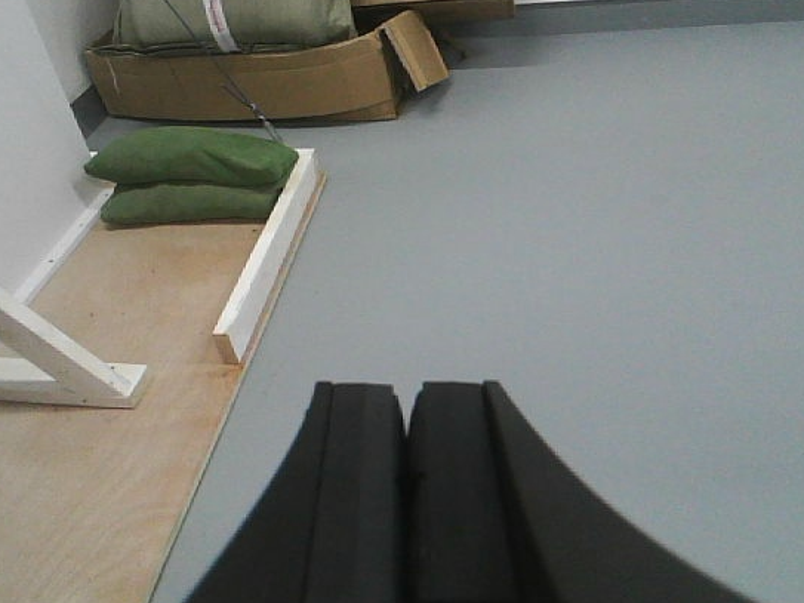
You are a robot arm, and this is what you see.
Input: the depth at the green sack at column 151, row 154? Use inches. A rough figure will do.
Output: 67 in
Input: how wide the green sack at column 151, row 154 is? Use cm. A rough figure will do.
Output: 13 cm
